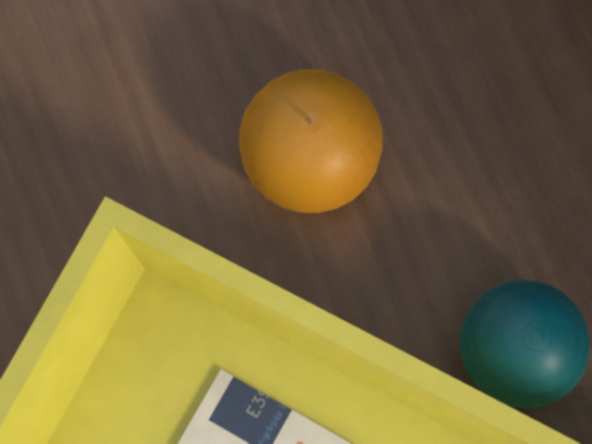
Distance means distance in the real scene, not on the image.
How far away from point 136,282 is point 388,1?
0.218 m

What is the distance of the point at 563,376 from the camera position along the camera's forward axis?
1.999ft

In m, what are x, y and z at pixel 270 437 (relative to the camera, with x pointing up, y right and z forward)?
(-0.115, -0.014, 0.652)

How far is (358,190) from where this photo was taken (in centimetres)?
64.4

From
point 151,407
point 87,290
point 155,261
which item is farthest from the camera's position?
point 151,407

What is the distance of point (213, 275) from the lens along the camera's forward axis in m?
0.556

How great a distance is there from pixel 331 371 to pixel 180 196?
129mm

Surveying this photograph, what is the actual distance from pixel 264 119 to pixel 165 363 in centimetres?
14.5

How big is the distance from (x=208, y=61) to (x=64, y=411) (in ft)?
0.698

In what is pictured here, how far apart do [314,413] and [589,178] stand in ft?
0.668

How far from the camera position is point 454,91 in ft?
2.293

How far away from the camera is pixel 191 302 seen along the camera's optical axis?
2.202 feet

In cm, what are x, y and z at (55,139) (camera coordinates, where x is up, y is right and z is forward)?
(4.7, -13.6, 69.3)

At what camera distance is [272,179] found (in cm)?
63.2

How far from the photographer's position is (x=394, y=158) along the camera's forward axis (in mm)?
691

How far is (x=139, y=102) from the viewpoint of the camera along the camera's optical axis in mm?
698

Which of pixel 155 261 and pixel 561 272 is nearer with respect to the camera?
pixel 155 261

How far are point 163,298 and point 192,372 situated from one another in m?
0.044

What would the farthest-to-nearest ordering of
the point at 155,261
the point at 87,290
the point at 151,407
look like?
the point at 151,407
the point at 155,261
the point at 87,290

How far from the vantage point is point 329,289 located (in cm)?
67.6

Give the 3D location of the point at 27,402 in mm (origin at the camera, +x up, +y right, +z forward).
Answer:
(-84, -125, 568)

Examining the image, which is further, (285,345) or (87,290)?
(285,345)
